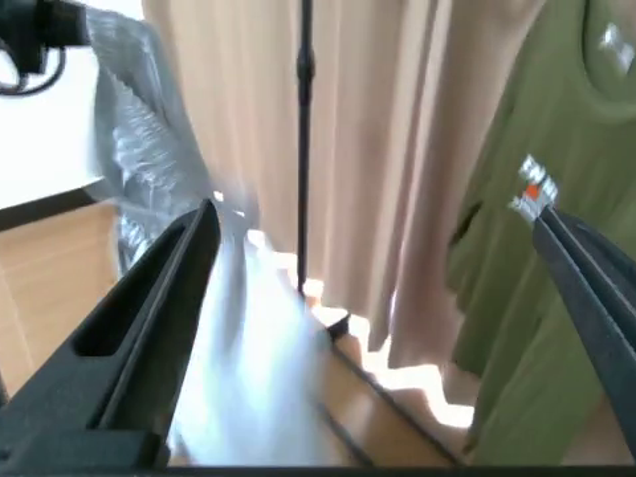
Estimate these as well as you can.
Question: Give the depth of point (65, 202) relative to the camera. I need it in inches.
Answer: roughly 70.0 in

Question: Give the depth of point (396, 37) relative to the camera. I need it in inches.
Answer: roughly 28.3 in

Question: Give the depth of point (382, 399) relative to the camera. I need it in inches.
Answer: roughly 42.8 in

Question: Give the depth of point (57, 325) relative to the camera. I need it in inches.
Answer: roughly 52.2 in

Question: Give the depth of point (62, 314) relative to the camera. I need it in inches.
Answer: roughly 53.4 in

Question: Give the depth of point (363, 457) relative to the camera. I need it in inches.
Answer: roughly 39.0 in

